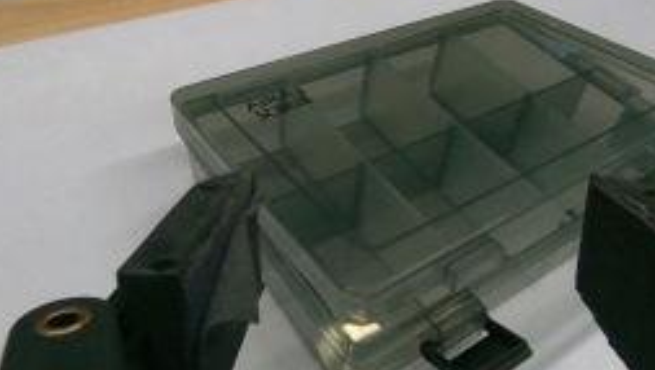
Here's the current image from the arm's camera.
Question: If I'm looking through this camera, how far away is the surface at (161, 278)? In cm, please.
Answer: It's about 7 cm away.

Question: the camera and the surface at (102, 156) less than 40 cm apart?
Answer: yes

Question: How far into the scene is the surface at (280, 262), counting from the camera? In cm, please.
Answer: 19 cm or so.

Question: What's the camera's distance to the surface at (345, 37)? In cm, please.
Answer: Depth: 36 cm.

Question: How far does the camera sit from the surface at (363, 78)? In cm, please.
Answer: Somewhere near 28 cm.

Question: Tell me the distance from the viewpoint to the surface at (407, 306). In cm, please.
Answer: 17 cm, roughly.

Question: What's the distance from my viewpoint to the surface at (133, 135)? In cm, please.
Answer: The camera is 28 cm from the surface at (133, 135).

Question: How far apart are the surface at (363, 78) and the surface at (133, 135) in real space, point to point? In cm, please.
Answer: The distance is about 12 cm.

